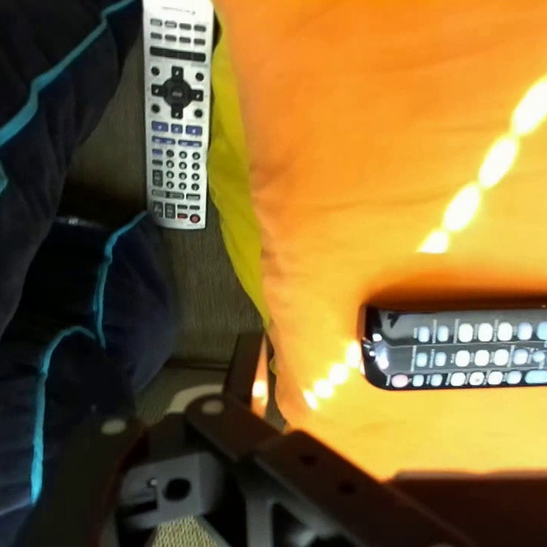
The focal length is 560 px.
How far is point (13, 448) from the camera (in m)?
0.287
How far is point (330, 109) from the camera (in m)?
0.252
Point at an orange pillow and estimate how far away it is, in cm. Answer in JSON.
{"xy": [355, 151], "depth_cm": 25.5}
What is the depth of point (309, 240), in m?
0.276
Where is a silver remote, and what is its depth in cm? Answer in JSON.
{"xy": [176, 151], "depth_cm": 43.7}
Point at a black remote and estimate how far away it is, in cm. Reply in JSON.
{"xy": [475, 334], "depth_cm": 26.5}
